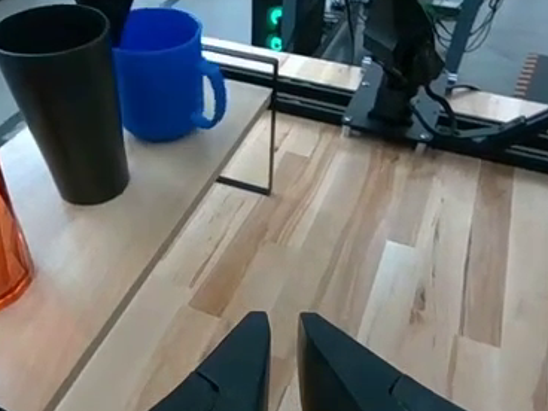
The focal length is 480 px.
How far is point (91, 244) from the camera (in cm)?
36.3
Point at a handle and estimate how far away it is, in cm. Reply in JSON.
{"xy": [204, 122], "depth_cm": 45.7}
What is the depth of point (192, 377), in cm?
7.3
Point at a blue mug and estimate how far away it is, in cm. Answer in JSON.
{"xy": [161, 63], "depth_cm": 39.5}
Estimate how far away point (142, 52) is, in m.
0.384
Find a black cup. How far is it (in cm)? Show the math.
Position in the image: (49, 40)
Edges: (20, 111), (116, 98)
Size in the image = sqrt((116 - 20)^2 + (111 - 98)^2) = 97 px
Actual size ≈ 6.4 cm
Depth = focal length * actual size / size in the image = 480 * 6.4 / 97 = 31.7 cm
